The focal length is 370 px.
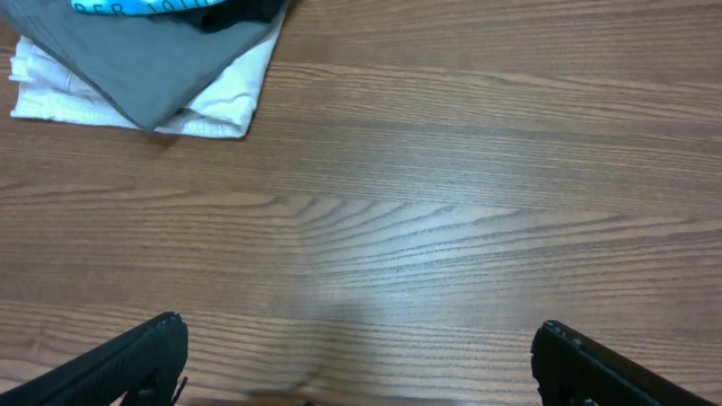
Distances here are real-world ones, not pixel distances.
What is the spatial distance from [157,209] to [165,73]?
134 mm

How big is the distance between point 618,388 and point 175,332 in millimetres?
96

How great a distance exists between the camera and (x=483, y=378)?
33.5 cm

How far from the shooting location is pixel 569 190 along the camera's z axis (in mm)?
384

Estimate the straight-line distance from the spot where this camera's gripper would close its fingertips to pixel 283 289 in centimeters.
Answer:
27.4

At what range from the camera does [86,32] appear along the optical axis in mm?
338

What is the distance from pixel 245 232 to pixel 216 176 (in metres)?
0.070

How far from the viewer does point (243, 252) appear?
1.191ft

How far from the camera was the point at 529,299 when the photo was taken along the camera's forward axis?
0.354m

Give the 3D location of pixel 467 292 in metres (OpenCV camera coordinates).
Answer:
(0.102, 0.086, 0.355)

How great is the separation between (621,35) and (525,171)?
22.4 centimetres

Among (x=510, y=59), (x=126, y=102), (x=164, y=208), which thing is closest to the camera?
(x=126, y=102)

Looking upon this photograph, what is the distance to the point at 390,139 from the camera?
0.397 meters

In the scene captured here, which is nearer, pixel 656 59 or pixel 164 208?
pixel 164 208

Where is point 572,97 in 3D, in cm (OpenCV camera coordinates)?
(23.9, -12.1, 41.4)

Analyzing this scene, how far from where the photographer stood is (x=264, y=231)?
0.368 meters

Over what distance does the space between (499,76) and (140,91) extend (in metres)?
0.374

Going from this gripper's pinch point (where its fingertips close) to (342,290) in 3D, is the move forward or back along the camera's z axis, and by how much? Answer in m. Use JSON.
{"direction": "forward", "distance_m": 0.259}

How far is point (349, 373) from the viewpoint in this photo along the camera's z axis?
1.099 feet

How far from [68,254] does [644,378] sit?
453 millimetres

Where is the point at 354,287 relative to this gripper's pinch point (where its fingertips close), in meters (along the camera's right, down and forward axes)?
(-0.007, 0.047, 0.260)

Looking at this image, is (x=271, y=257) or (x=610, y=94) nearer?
(x=271, y=257)

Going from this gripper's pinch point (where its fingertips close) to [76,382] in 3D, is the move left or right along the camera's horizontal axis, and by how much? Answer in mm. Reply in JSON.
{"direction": "left", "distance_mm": 46}

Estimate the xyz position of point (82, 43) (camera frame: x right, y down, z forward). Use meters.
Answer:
(-0.255, -0.147, 0.331)

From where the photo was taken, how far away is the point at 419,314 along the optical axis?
1.146 feet

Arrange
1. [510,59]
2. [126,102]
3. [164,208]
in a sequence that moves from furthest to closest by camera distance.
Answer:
[510,59] → [164,208] → [126,102]

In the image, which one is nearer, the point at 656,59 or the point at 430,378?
the point at 430,378
